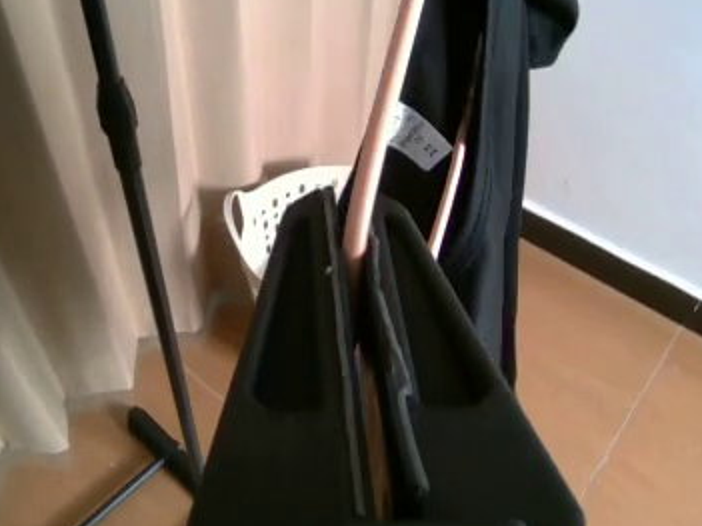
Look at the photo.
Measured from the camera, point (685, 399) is 1.38 m away.
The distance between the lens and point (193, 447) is 1.06 m.
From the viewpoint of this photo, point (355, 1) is 1.24 m away.
